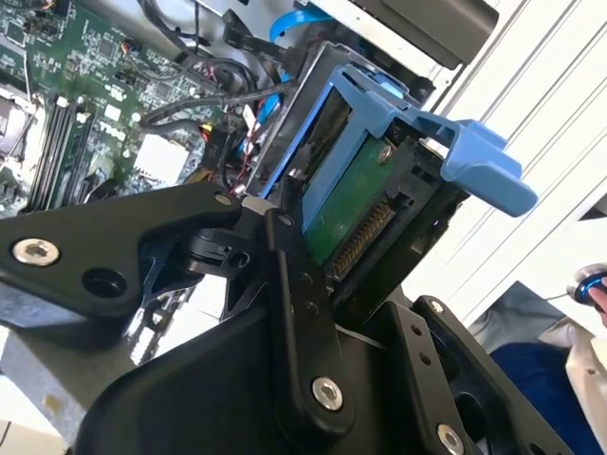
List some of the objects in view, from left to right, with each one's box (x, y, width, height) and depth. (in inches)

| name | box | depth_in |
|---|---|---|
| green motherboard | [0, 1, 204, 183] | 13.7 |
| black cable bundle | [138, 0, 119, 91] | 13.3 |
| blue flat cable | [269, 8, 64, 35] | 8.1 |

